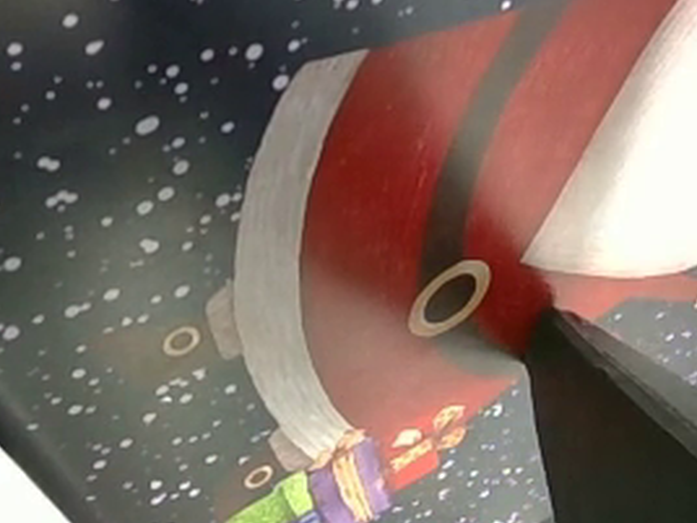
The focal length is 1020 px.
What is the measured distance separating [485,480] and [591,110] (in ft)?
0.248

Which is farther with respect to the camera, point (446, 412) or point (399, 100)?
point (446, 412)

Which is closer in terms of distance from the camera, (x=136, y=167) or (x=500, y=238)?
(x=136, y=167)

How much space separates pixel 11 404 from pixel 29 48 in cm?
4.3

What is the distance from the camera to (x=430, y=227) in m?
0.119

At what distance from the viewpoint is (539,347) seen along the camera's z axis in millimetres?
142

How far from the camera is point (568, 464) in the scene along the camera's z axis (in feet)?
0.430

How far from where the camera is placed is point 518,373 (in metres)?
0.154

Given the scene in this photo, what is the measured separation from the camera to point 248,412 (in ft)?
0.412

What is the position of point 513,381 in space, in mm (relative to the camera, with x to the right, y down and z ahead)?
(24, 18, 155)

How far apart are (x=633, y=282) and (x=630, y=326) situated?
1.1 cm

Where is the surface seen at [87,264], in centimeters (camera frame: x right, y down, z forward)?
(-2.5, 0.0, 9.5)

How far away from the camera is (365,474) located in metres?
0.152

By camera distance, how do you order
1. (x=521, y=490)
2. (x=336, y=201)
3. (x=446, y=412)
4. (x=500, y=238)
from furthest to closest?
(x=521, y=490) → (x=446, y=412) → (x=500, y=238) → (x=336, y=201)

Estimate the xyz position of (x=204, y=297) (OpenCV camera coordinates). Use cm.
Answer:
(-1.5, 0.4, 10.7)

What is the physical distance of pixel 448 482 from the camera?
16.7 centimetres

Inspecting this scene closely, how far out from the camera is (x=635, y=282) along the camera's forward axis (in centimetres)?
15.2

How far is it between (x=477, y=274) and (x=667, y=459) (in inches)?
1.50

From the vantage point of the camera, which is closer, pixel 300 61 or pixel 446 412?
pixel 300 61

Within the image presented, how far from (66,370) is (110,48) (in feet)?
0.127

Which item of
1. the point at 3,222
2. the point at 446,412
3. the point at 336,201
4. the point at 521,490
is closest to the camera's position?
the point at 3,222

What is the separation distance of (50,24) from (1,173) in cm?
1.4

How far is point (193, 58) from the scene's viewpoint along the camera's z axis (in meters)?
0.085
